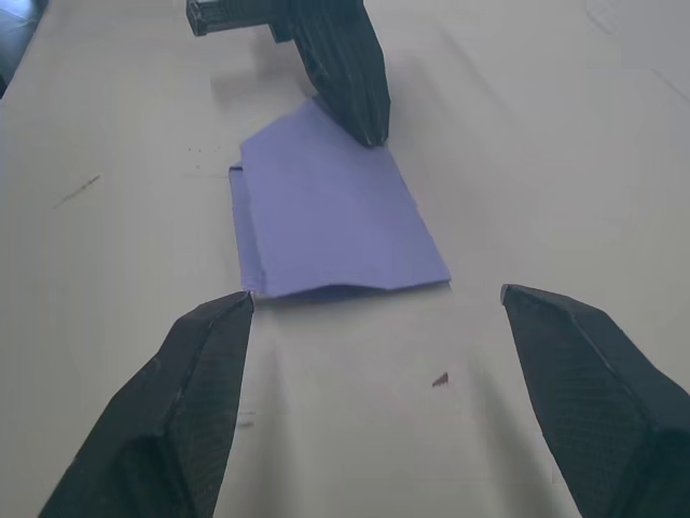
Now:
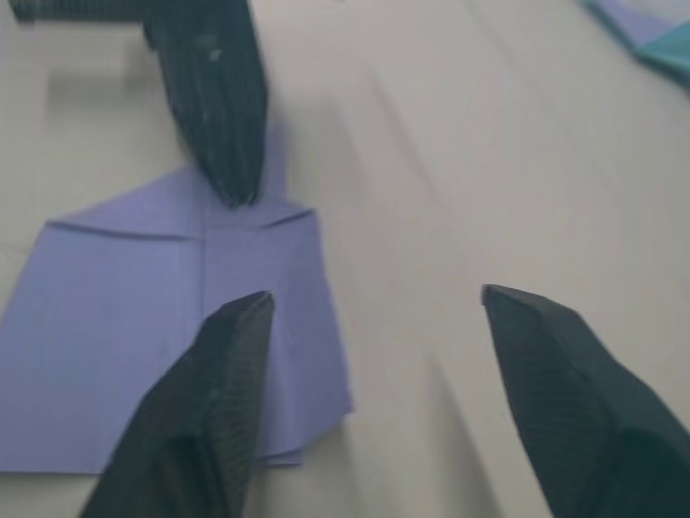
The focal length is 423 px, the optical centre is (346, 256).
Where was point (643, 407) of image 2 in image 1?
on the gripper
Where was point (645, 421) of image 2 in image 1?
on the gripper
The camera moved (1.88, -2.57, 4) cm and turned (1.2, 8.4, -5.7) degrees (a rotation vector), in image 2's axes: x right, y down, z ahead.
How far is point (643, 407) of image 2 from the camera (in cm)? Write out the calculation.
In image 1: it moves with the camera, so can't triangulate
Depth by eye ~ 5.9 cm
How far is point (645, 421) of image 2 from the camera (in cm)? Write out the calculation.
In image 1: it moves with the camera, so can't triangulate
Depth by eye ~ 5.7 cm
